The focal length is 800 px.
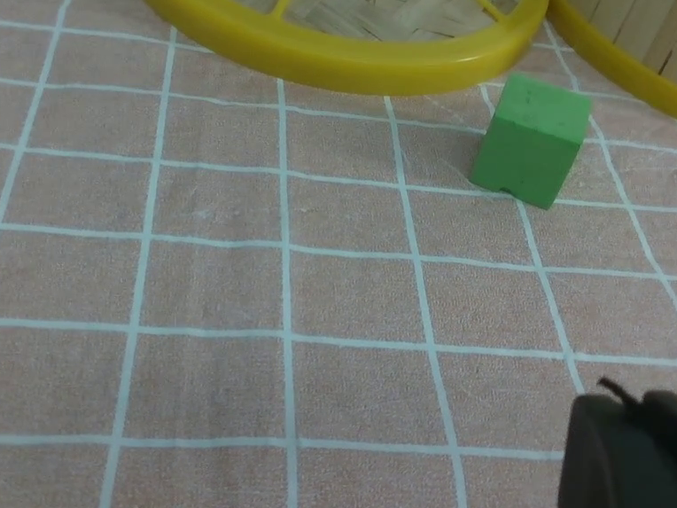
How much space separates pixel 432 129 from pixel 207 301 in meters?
0.139

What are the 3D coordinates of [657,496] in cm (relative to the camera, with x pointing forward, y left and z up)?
(9.1, -3.6, -2.7)

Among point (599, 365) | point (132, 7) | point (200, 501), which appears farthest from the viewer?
point (132, 7)

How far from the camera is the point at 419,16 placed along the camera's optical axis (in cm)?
36.9

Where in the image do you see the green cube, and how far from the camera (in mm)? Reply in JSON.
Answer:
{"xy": [529, 140], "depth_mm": 305}

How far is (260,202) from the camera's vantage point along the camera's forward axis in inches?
11.49

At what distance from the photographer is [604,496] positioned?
9.8 cm

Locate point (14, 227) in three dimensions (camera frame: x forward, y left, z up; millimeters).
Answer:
(262, 107, 9)

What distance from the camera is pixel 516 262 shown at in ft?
0.975

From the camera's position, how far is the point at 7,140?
289mm

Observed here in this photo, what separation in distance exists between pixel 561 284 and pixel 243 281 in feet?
0.382

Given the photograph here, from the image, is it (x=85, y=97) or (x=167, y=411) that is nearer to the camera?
(x=167, y=411)

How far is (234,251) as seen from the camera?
27.3 centimetres

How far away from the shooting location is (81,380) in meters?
0.228

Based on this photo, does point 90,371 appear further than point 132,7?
No

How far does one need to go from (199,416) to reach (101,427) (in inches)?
1.06

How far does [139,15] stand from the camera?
35.9 centimetres

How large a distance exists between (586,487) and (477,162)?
222mm
